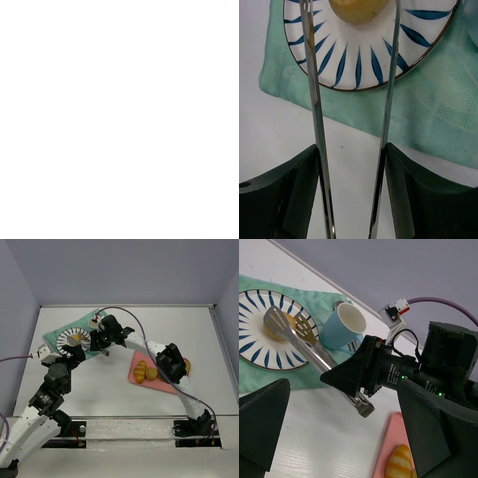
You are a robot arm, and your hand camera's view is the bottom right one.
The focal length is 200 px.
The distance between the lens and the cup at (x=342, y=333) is 0.43 metres.
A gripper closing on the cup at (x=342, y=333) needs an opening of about 0.08 metres.
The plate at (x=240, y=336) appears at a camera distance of 0.37 metres.
